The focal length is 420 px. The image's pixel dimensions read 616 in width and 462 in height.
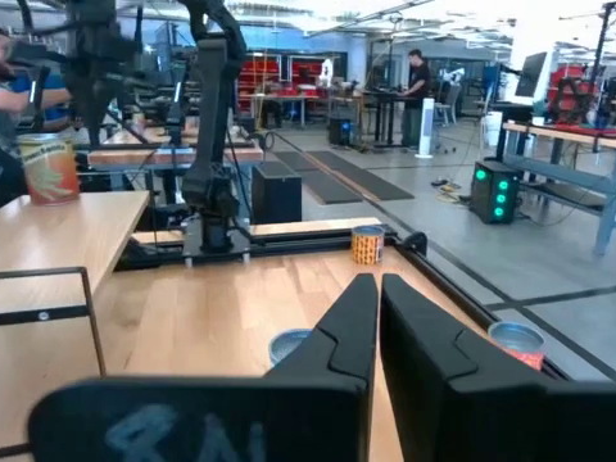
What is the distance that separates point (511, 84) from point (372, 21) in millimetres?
1953

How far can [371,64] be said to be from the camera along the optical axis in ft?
17.020

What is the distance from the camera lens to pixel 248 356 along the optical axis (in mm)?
540

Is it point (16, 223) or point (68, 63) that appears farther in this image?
point (16, 223)

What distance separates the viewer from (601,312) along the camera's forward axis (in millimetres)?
2269

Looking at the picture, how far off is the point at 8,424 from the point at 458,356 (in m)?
0.529

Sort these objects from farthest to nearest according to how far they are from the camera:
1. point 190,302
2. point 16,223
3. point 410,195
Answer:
point 410,195 → point 190,302 → point 16,223

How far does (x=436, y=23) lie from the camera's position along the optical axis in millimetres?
4879

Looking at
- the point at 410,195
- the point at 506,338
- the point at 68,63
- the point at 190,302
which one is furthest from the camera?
the point at 410,195

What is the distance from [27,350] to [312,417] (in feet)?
2.135

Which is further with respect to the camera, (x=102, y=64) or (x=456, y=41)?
(x=456, y=41)

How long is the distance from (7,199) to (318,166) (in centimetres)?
446.8

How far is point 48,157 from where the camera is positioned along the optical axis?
63.1cm

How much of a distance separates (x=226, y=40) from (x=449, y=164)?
16.377ft

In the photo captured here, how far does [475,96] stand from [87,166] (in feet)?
15.397

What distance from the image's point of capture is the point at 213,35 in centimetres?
73.4

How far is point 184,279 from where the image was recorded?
749 millimetres

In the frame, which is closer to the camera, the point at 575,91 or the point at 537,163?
the point at 575,91

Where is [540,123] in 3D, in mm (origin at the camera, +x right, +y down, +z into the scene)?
(1926, -885, 3305)

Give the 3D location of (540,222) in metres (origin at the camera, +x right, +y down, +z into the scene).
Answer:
(2.175, -0.077, 3.743)

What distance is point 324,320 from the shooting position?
0.079 m

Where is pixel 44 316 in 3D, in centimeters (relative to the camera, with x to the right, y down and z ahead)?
(-22.6, 7.3, 36.7)

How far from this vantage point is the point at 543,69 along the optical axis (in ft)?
11.340
